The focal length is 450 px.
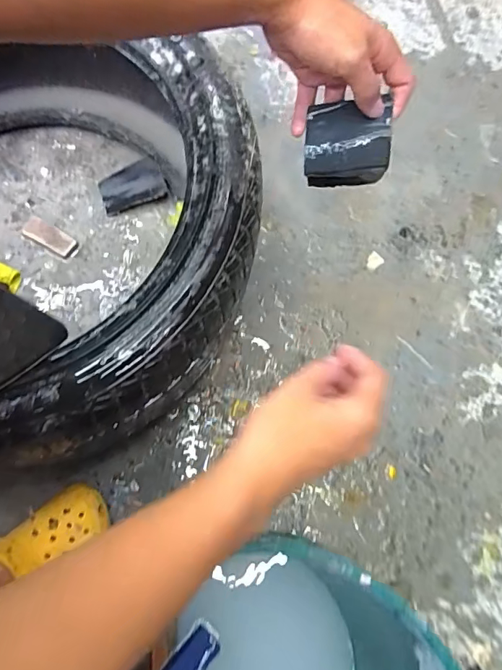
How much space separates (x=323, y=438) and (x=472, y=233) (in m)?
0.67

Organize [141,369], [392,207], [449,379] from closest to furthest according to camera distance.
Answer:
[141,369]
[449,379]
[392,207]

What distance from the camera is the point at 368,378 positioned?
1.070ft

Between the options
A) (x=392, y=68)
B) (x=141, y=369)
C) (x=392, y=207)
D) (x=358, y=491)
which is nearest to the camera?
(x=392, y=68)

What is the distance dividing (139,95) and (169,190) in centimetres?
18.7

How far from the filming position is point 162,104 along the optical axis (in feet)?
2.62

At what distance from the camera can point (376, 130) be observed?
0.41 metres

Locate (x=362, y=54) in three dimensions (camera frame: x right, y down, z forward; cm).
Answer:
(7.3, -20.4, 35.7)

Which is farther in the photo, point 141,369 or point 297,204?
point 297,204

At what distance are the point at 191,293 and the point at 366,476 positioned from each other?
1.310ft

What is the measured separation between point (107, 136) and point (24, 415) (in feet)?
1.90

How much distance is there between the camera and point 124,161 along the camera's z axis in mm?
783

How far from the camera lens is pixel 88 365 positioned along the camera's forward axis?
1.433 feet

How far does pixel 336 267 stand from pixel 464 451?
33.8 centimetres

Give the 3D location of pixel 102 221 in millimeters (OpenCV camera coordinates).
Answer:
(-267, -196, 756)

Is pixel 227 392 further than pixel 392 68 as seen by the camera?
Yes

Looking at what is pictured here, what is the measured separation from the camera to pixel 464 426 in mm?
736

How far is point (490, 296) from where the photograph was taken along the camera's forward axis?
814 mm

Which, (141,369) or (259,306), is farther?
(259,306)

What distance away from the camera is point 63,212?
2.471 ft

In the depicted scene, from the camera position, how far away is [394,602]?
348 mm

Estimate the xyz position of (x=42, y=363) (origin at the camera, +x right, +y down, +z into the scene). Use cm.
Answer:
(-21.9, 3.0, 43.3)

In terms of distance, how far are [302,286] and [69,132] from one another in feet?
1.66
